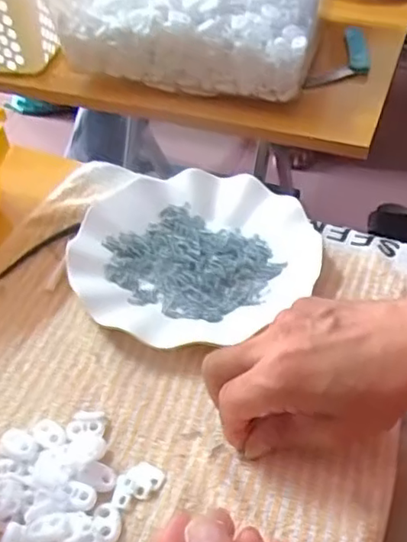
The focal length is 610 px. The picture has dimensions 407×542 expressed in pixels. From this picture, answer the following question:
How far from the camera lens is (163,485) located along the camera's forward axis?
0.34 meters

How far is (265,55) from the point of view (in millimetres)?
598

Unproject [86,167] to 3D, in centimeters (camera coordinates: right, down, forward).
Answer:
(-10.6, -9.3, 56.1)

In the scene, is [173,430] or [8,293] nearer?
[173,430]

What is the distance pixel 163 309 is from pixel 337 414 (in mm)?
165

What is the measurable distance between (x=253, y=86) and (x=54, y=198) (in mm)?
235

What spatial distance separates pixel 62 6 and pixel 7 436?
0.47m

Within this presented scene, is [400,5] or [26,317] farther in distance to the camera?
[400,5]

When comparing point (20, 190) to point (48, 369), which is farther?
point (20, 190)

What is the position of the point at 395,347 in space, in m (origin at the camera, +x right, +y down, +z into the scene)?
(0.099, 0.039, 0.307)

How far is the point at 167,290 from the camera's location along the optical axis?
448mm

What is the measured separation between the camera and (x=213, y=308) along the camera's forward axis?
429 mm

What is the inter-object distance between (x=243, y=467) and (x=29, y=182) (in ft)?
1.30

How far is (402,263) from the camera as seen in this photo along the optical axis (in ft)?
1.56

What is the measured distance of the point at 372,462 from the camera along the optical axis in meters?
0.35

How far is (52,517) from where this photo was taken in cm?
31.3

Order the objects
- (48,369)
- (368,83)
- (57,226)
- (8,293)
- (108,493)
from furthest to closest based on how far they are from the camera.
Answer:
1. (368,83)
2. (57,226)
3. (8,293)
4. (48,369)
5. (108,493)

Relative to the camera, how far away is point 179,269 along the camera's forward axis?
0.46m

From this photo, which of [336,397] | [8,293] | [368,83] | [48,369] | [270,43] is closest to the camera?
[336,397]

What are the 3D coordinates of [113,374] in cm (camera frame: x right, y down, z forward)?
(-6.0, 6.9, 40.1)

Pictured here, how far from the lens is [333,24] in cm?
80.0

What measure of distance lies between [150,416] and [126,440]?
21 millimetres

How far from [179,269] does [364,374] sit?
19.3 centimetres
